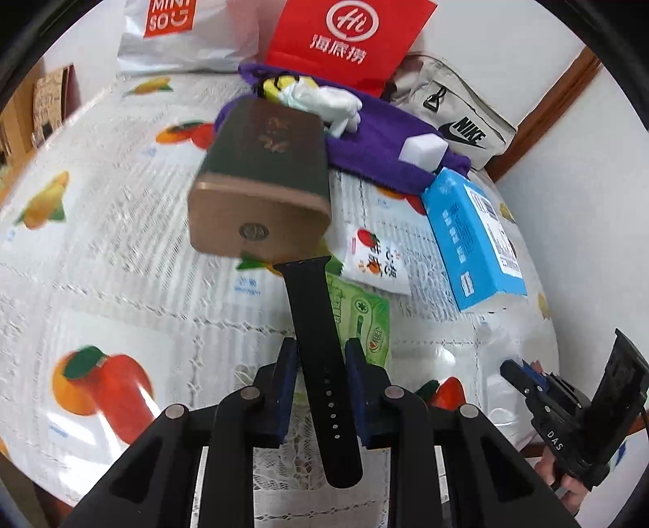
Which of the two, pixel (486, 284) or pixel (187, 324), is further from the camera?

Pixel (486, 284)

Pixel (464, 381) closer than 400 millimetres to the lens? Reply YES or NO.

YES

what's the real distance pixel (290, 70) to pixel (349, 189)

243 millimetres

Could you check which is nearer to the camera, pixel (409, 278) or pixel (290, 70)?

Pixel (409, 278)

Pixel (349, 189) — depth?

244 millimetres

Estimate how far from the lens pixel (516, 200) is.

567 millimetres

